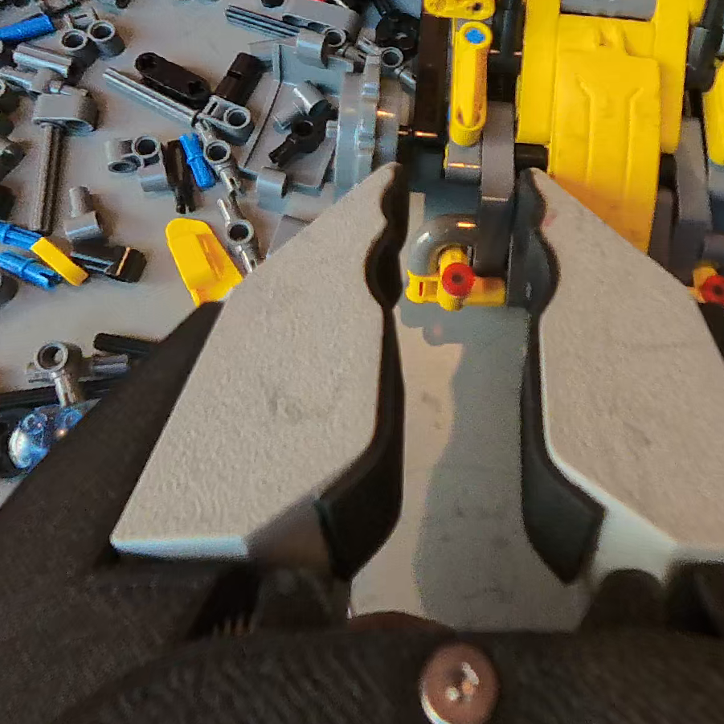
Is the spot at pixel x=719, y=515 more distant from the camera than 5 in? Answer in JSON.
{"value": false}
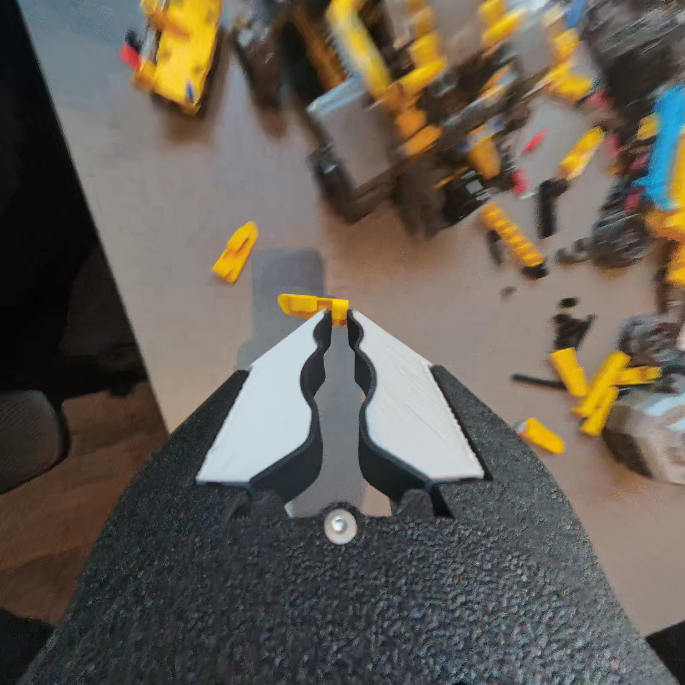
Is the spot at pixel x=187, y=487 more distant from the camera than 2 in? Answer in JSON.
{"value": true}
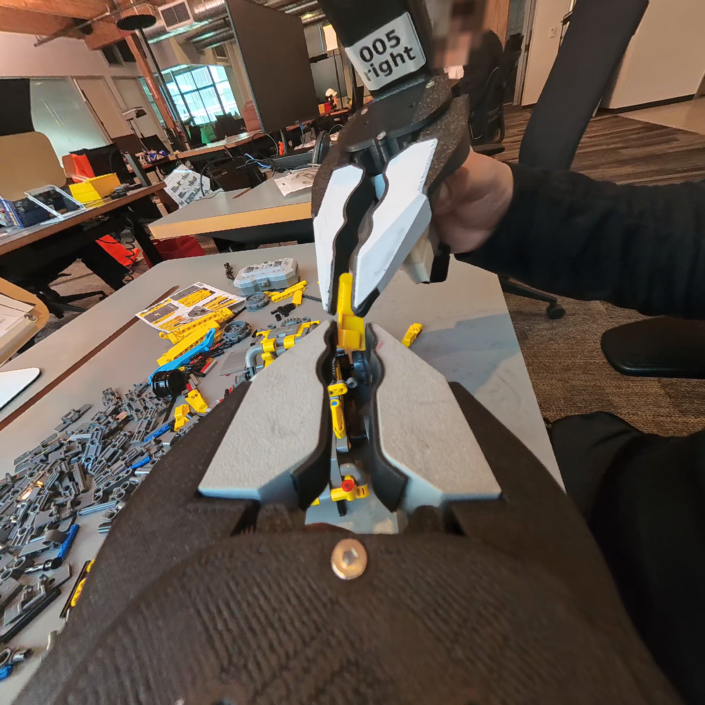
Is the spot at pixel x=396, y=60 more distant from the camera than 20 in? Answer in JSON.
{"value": false}
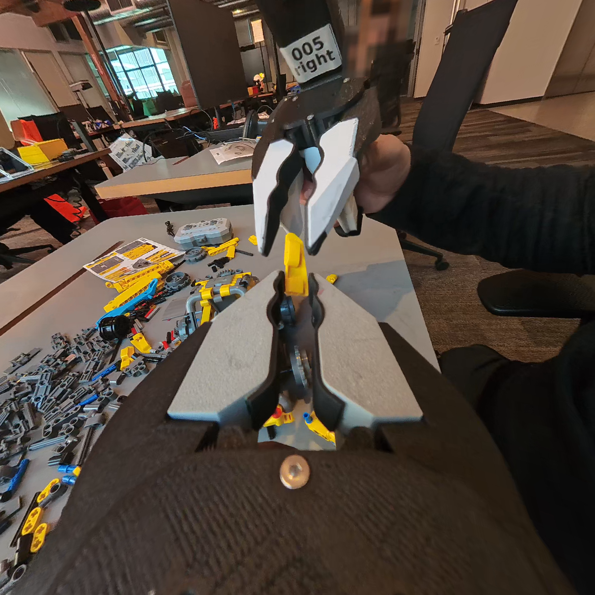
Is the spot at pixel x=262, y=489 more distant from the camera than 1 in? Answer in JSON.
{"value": true}
